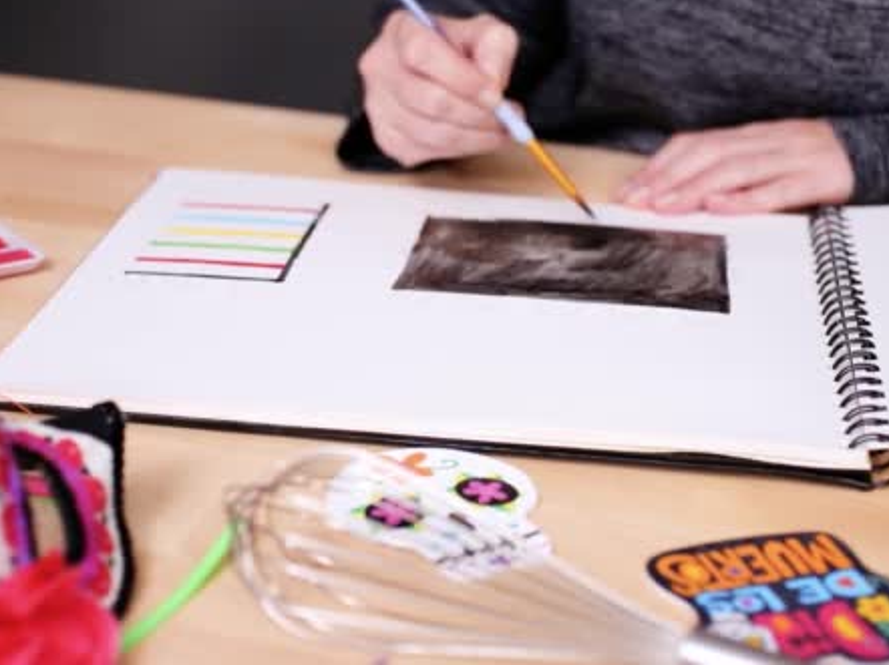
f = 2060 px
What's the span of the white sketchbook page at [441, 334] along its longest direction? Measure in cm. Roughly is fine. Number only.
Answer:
33
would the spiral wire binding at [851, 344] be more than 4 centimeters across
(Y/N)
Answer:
N.
